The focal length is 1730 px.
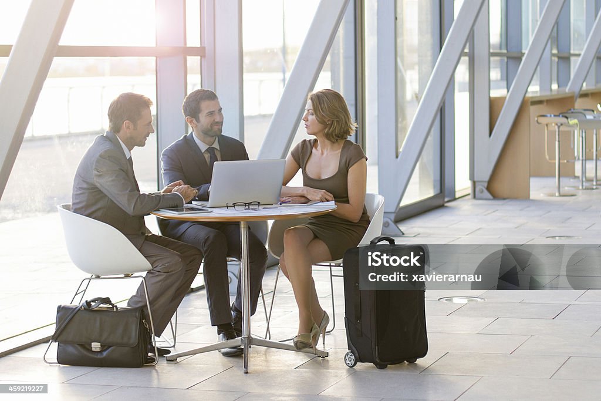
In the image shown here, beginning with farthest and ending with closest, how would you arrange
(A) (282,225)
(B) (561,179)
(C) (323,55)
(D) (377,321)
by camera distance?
(B) (561,179) → (C) (323,55) → (A) (282,225) → (D) (377,321)

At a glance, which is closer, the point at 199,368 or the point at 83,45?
the point at 199,368

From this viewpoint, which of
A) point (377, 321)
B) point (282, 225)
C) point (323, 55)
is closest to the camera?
point (377, 321)

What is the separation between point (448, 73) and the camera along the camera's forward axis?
52.2 ft

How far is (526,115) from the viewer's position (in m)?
19.8

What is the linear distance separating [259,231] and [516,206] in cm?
941

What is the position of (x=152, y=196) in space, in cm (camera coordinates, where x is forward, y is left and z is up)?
(783, 67, 2)

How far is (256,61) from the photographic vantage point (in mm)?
12968

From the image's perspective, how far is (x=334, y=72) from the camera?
15997 millimetres

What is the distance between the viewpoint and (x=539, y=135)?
80.0 ft

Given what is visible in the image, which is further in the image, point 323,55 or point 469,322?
point 323,55

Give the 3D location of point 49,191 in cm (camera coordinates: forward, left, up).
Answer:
(961, 140, 5)

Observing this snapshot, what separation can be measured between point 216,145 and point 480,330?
1662 mm

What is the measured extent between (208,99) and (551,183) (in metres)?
14.8

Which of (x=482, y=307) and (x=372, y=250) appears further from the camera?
(x=482, y=307)

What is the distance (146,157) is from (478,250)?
12.1 feet

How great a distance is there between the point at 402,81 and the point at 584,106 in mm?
15174

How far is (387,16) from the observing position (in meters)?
14.9

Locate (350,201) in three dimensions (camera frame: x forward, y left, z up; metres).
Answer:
(8.32, -0.24, -0.01)

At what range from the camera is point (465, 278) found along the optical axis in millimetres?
11756

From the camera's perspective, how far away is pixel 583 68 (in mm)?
27465

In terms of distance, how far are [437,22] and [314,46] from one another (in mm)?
7151

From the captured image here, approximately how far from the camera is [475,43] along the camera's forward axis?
19.8 m
